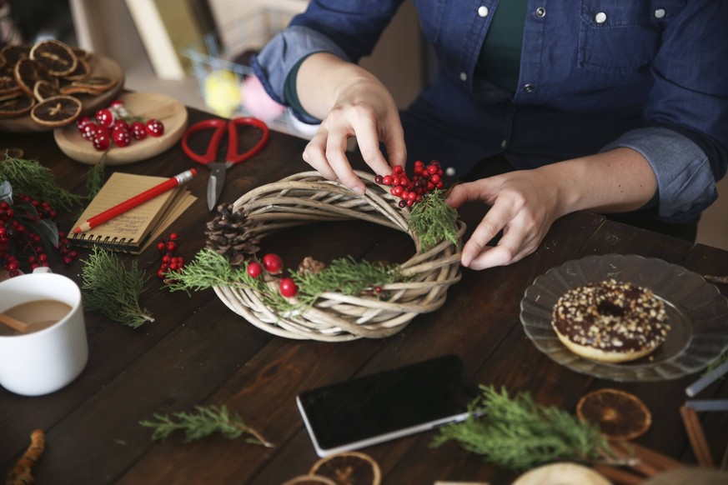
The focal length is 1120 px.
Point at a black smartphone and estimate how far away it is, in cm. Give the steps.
Pixel: (384, 405)
Edges: (306, 425), (464, 385)
Apparent span = sqrt((464 - 306)**2 + (425 - 385)**2) = 163 px
Actual span ~ 13.0 cm
Depth = focal length * actual span / apparent span = 1120 * 13.0 / 163 = 89.3 cm
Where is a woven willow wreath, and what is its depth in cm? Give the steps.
Pixel: (342, 307)
Edges: (234, 209), (444, 294)
Apparent span = sqrt((444 - 234)**2 + (294 - 209)**2) = 227 px
Actual span ~ 19.6 cm
Depth = focal length * actual span / apparent span = 1120 * 19.6 / 227 = 96.7 cm
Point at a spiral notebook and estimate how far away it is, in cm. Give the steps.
Pixel: (132, 220)
Edges: (68, 238), (188, 192)
Apparent span = sqrt((188 - 68)**2 + (238 - 192)**2) = 129 px
Actual span ~ 12.8 cm
Depth = focal length * actual span / apparent span = 1120 * 12.8 / 129 = 111.1 cm
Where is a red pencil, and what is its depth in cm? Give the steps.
Pixel: (136, 201)
Edges: (73, 232), (196, 170)
Apparent span = sqrt((196 - 73)**2 + (232 - 170)**2) = 138 px
Actual span ~ 13.7 cm
Depth = focal length * actual span / apparent span = 1120 * 13.7 / 138 = 111.2 cm
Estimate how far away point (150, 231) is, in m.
1.097
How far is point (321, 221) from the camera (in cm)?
109.2
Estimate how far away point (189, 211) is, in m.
1.125
